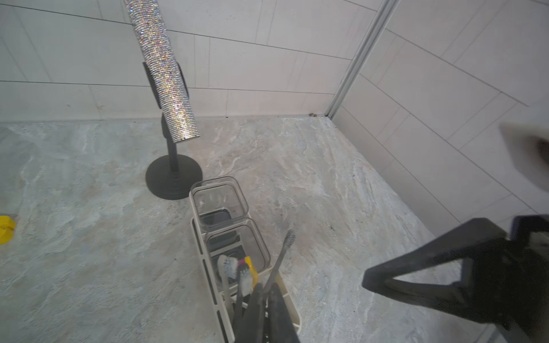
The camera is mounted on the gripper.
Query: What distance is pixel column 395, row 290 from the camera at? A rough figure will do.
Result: 14 cm
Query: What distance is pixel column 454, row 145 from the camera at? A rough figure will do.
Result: 50 cm
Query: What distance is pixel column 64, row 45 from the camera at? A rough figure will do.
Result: 37 cm
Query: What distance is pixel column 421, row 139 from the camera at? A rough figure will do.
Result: 56 cm
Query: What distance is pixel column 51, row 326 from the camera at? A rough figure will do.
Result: 24 cm
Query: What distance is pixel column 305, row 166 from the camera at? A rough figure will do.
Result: 56 cm
